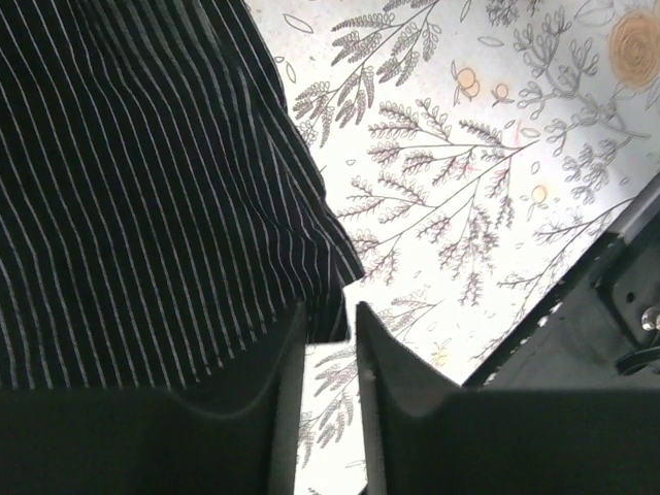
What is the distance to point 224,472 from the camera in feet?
0.223

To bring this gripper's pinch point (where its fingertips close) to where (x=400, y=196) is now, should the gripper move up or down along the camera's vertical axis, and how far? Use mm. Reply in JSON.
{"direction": "up", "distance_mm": 43}

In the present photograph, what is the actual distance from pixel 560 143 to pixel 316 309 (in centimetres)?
15.1

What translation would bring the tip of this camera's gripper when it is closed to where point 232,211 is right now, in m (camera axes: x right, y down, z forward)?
(-0.039, -0.034, 0.027)

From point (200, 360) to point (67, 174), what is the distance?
85mm

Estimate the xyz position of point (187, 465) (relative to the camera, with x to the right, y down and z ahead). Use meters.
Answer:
(-0.017, 0.026, 0.053)

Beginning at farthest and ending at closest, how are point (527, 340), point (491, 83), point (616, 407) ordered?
1. point (527, 340)
2. point (491, 83)
3. point (616, 407)

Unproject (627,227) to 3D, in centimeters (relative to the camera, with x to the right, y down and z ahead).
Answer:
(16.7, -1.1, 24.4)

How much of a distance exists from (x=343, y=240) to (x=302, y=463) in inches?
4.05

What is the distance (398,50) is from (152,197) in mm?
120

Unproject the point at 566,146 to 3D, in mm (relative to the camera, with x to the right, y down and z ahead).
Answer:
(122, -52, 225)

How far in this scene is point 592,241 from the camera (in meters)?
0.237

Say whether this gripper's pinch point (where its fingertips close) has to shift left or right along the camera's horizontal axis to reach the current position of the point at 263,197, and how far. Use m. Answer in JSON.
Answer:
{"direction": "left", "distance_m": 0.027}

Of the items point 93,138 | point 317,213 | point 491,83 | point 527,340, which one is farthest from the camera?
point 527,340

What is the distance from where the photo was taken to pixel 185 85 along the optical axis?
166 mm

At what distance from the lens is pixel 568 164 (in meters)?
0.227

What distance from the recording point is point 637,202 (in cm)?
24.6

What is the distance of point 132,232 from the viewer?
6.56 inches

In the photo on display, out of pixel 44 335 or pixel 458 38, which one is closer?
pixel 44 335

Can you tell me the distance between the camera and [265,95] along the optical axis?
0.572 feet

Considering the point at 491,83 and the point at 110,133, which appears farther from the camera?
the point at 491,83

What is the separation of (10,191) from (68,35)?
58 mm

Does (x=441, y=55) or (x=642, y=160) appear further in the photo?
(x=642, y=160)

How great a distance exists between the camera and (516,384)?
22.9 cm

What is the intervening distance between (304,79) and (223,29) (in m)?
0.036

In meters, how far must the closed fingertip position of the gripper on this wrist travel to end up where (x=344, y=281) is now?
0.046

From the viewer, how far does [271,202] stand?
17.9 cm
